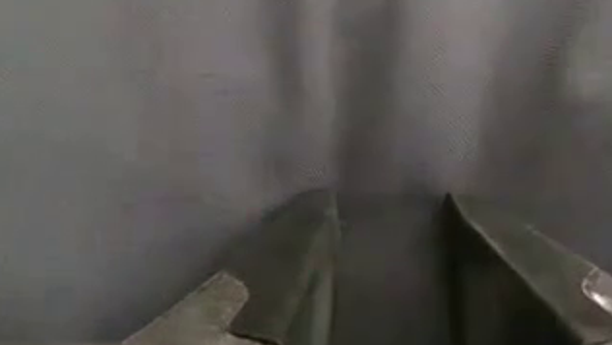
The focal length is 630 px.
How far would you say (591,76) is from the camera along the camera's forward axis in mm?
117

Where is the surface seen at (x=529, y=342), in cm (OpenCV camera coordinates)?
(2.5, 1.9, 7.1)

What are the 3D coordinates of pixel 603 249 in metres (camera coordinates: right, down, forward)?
(0.055, 0.014, 0.116)

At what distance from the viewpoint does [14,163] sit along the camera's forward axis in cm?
10.5

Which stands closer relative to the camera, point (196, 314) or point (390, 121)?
point (196, 314)

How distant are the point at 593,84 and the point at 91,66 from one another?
0.092 metres

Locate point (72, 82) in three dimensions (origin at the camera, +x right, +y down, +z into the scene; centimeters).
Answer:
(-3.9, -1.5, 10.5)

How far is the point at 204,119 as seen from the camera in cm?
10.8

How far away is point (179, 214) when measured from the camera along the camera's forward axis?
0.108m

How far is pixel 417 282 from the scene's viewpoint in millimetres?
109

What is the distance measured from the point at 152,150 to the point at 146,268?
20mm

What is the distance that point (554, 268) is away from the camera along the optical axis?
7.5cm

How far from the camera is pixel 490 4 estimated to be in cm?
11.6

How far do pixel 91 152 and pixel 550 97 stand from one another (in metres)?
0.084

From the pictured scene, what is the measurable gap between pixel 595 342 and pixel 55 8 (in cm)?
9.4

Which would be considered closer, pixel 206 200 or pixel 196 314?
pixel 196 314

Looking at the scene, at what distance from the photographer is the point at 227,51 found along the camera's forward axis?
108 mm

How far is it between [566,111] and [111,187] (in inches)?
3.29

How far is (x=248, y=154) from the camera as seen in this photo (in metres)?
0.109

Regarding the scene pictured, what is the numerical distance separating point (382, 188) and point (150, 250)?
41mm
